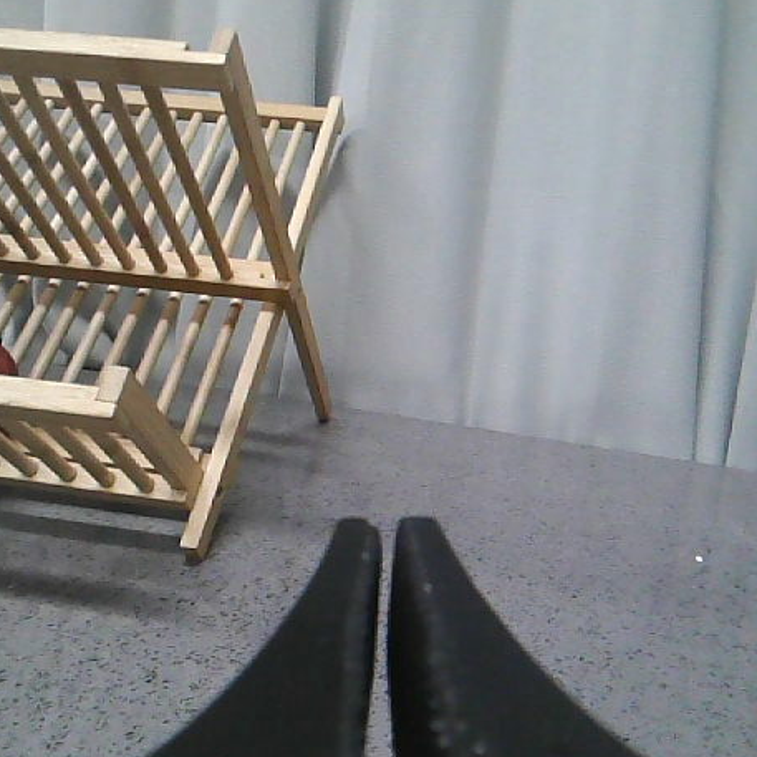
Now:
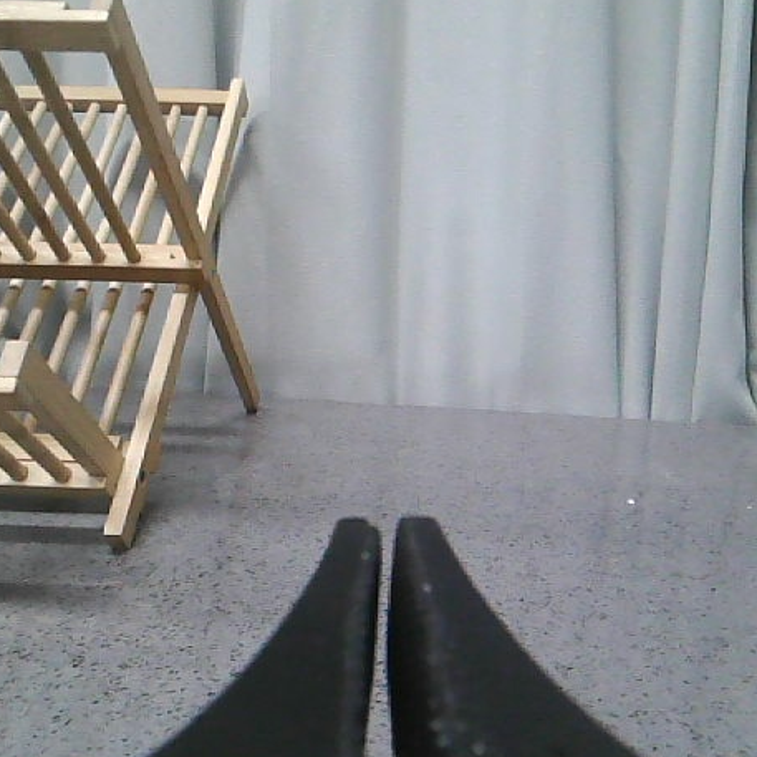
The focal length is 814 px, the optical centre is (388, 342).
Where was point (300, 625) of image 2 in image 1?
on the gripper
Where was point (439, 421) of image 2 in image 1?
[507, 448]
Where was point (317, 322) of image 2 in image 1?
[393, 337]
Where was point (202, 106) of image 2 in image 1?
[300, 122]
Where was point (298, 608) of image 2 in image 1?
on the gripper
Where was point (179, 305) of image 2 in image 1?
[265, 323]
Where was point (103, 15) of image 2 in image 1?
[221, 58]
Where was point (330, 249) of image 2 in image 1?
[412, 267]
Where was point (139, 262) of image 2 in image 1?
[231, 279]
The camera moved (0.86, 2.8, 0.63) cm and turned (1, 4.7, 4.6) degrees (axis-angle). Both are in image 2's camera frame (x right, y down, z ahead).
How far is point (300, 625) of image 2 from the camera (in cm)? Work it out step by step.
Match in image 1: it moves with the camera, so can't triangulate
Depth by eye ≈ 8.4 cm
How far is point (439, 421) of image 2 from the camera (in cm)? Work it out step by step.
Match in image 1: (507, 448)
Lens distortion: small
Without the rotation = (507, 448) rotated by (-1, -4.7, -4.6) degrees = (448, 454)
Shift in y = 454 - 421 = 33 px
Pixels from centre = 454 - 342 = 112 px
Depth = (focal length · move down - pixels from centre · move ahead) / shift = (814 · 2.8 - 112 · 0.63) / 33 = (2279.2 - 70.56) / 33 = 2208.64 / 33 = 66.9 cm
